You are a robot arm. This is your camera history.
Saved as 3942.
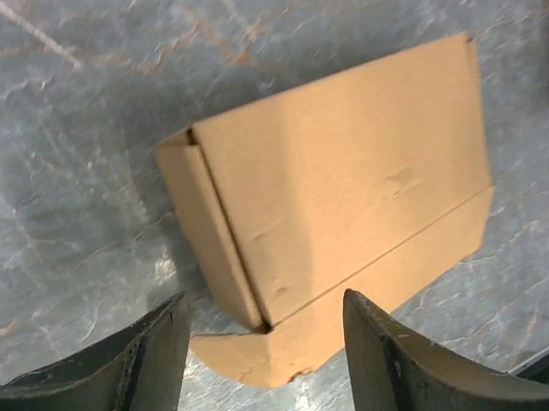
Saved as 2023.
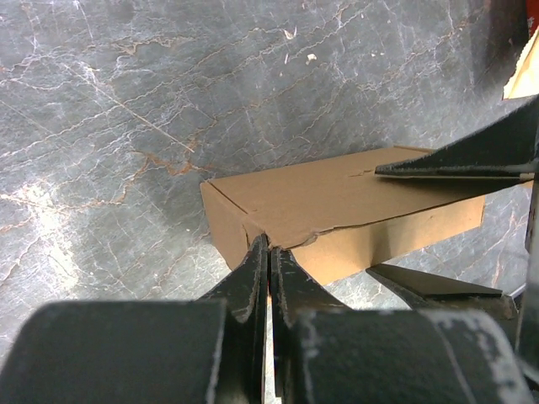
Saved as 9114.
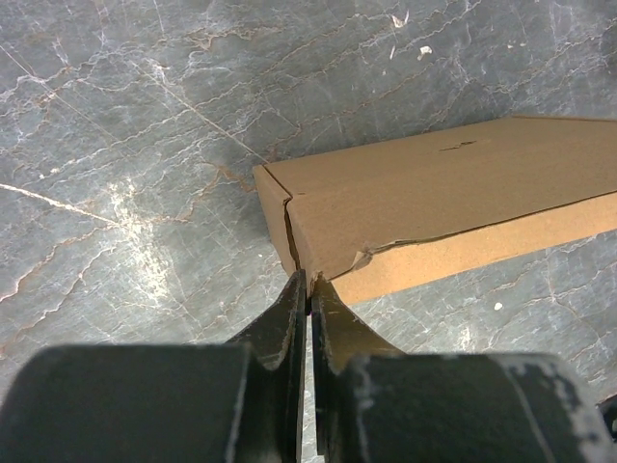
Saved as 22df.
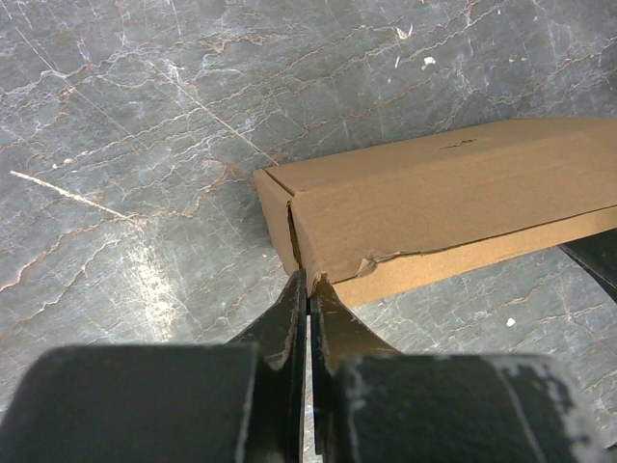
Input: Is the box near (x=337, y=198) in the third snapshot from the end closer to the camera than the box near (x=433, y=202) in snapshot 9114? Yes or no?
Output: No
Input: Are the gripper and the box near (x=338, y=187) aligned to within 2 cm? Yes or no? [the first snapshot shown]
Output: No
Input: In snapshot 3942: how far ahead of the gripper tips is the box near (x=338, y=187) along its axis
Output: 6.2 cm
